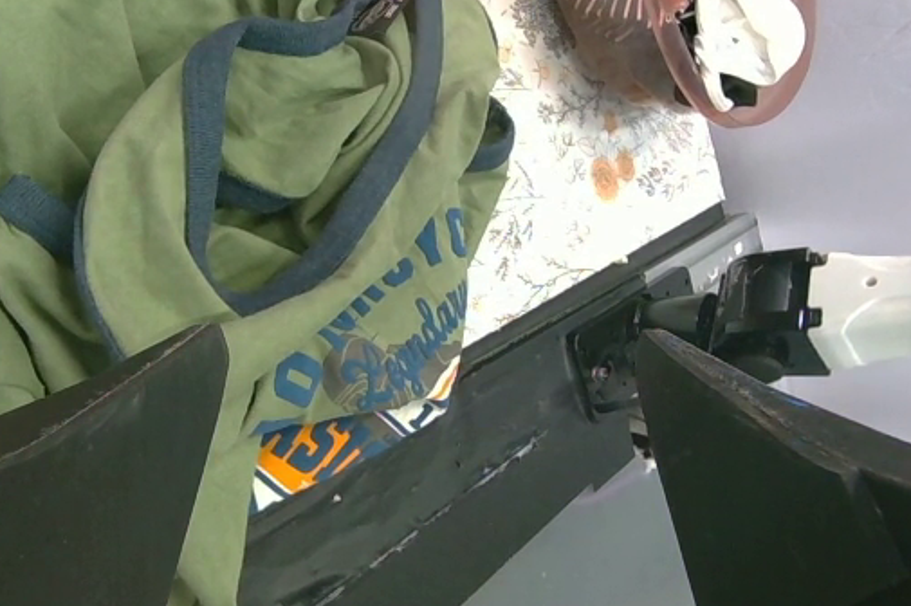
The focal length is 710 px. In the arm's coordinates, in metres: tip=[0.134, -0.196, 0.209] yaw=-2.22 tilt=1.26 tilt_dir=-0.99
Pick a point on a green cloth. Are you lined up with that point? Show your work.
Green cloth: at (58, 119)
Where the gripper would land if it went straight down: (79, 382)
Gap right in the picture ≈ -0.030 m
Gap up in the picture ≈ 0.091 m
Picture right, in the arm's axes = (cos(yaw), sin(yaw)) = (cos(-2.22), sin(-2.22)) = (-0.605, -0.797)
Picture up, in the arm's axes = (-sin(yaw), cos(yaw)) = (0.797, -0.605)
Move = gap right * picture right + gap up * picture up = -0.030 * (-0.605, -0.797) + 0.091 * (0.797, -0.605) = (0.091, -0.031) m
Goal = tip + move = (0.134, -0.196) + (0.091, -0.031) = (0.225, -0.227) m
Distance to move = sqrt(0.091^2 + (-0.031)^2) = 0.096 m
Lined up (within 0.02 m)? 0.096 >= 0.02, so no
